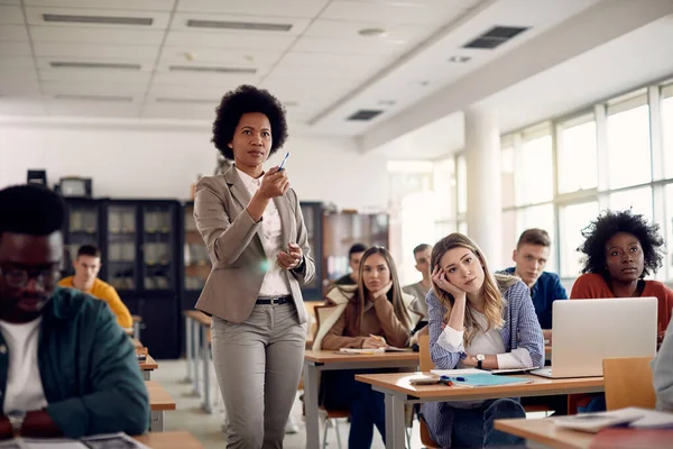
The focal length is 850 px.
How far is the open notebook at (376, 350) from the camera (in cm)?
434.4
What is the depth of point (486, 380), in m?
2.81
